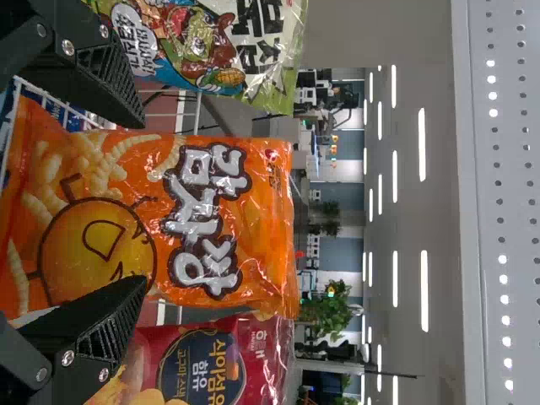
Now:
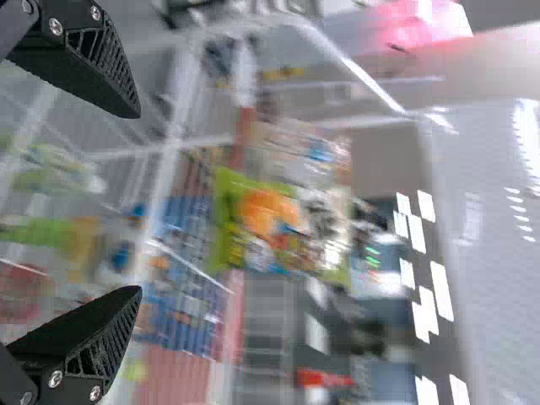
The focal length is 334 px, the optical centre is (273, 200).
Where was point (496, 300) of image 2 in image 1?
[522, 141]
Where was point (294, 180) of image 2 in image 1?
out of view
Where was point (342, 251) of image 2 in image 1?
[286, 63]
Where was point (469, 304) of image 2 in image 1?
[479, 145]
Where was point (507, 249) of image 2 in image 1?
out of view
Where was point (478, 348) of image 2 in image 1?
[481, 211]
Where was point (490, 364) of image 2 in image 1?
[494, 233]
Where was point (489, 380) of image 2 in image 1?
[488, 256]
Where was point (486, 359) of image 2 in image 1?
[489, 226]
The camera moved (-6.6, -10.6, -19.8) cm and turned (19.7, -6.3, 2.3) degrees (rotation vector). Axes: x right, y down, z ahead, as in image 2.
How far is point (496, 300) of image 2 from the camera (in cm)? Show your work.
In image 1: (522, 141)
Lens distortion: small
Corrected for the turn = (522, 141) rotated by (-19.7, 6.3, -2.3) degrees = (582, 245)
Shift in x = 582 - 496 = 86 px
Pixels from centre = 582 - 273 = 309 px
Depth = (focal length · move right - pixels from centre · move ahead) / shift = (334 · (-6.6) - 309 · (-19.8)) / 86 = (-2204.4 - (-6118.2)) / 86 = 3913.8 / 86 = 45.5 cm
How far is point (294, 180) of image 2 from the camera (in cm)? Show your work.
In image 1: out of view, so can't triangulate
Depth ≈ 57.7 cm
